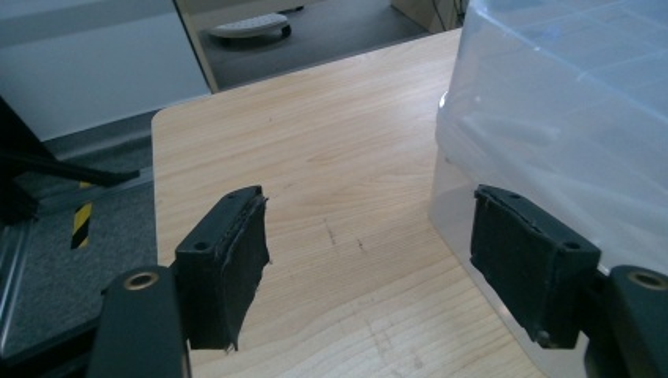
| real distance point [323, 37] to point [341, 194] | 1.71 metres |
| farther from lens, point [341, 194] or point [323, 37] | point [323, 37] |
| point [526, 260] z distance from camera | 0.08 metres |
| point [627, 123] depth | 0.13 metres |
